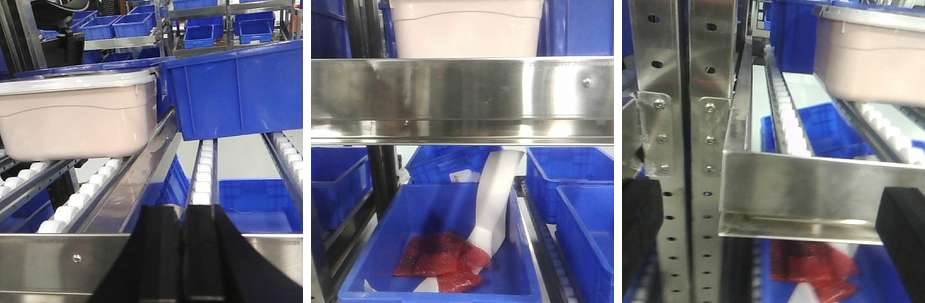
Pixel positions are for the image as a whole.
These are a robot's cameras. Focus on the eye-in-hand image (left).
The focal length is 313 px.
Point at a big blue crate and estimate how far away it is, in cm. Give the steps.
Position in the image: (278, 83)
Endpoints: (269, 45), (278, 131)
Apparent size = √((278 - 269)² + (131 - 45)²) = 86 px
Real size ≈ 16.7 cm
Distance = focal length × real size / apparent size = 313 × 16.7 / 86 = 60.8 cm
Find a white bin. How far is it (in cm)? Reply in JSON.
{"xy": [77, 113], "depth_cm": 54.0}
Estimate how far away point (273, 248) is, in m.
0.268
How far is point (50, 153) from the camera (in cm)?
58.4
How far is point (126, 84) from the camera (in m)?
0.516
